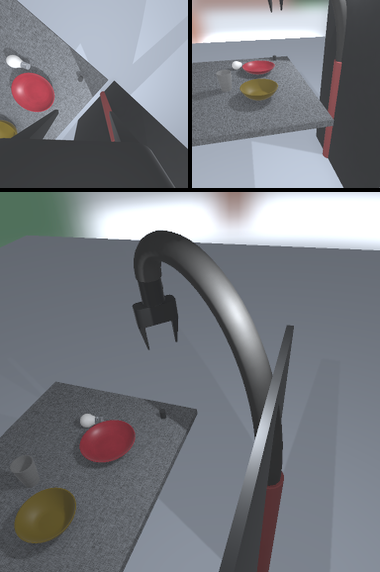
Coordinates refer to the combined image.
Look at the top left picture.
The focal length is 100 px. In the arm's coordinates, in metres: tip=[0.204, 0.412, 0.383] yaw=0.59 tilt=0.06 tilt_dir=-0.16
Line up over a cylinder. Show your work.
Cylinder: at (80, 78)
Where the gripper would land: (88, 78)
Offset right in the picture ~ -0.033 m
Offset up in the picture ~ 0.003 m
Picture right, in the arm's axes = (cos(yaw), sin(yaw)) = (cos(0.59), sin(0.59)) = (0.831, 0.556)
Picture up, in the arm's axes = (-sin(yaw), cos(yaw)) = (-0.556, 0.831)
Move = offset right * picture right + offset up * picture up = -0.033 * (0.831, 0.556) + 0.003 * (-0.556, 0.831) = (-0.029, -0.016) m
Goal = tip + move = (0.204, 0.412) + (-0.029, -0.016) = (0.175, 0.396) m
Distance to move = sqrt((-0.029)**2 + (-0.016)**2) = 0.033 m
Lined up before the move (within 0.02 m)? 0.033 >= 0.02, so no
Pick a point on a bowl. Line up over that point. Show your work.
Bowl: at (33, 92)
Where the gripper would land: (88, 78)
Offset right in the picture ~ -0.263 m
Offset up in the picture ~ -0.073 m
Picture right, in the arm's axes = (cos(yaw), sin(yaw)) = (cos(0.59), sin(0.59)) = (0.831, 0.556)
Picture up, in the arm's axes = (-sin(yaw), cos(yaw)) = (-0.556, 0.831)
Move = offset right * picture right + offset up * picture up = -0.263 * (0.831, 0.556) + (-0.073) * (-0.556, 0.831) = (-0.178, -0.207) m
Goal = tip + move = (0.204, 0.412) + (-0.178, -0.207) = (0.026, 0.205) m
Distance to move = sqrt((-0.178)**2 + (-0.207)**2) = 0.273 m
Lined up before the move (within 0.02 m)? 0.273 >= 0.02, so no
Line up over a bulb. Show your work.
Bulb: at (16, 62)
Where the gripper would land: (88, 78)
Offset right in the picture ~ -0.278 m
Offset up in the picture ~ 0.063 m
Picture right, in the arm's axes = (cos(yaw), sin(yaw)) = (cos(0.59), sin(0.59)) = (0.831, 0.556)
Picture up, in the arm's axes = (-sin(yaw), cos(yaw)) = (-0.556, 0.831)
Move = offset right * picture right + offset up * picture up = -0.278 * (0.831, 0.556) + 0.063 * (-0.556, 0.831) = (-0.266, -0.102) m
Goal = tip + move = (0.204, 0.412) + (-0.266, -0.102) = (-0.062, 0.310) m
Distance to move = sqrt((-0.266)**2 + (-0.102)**2) = 0.285 m
Lined up before the move (within 0.02 m)? 0.285 >= 0.02, so no
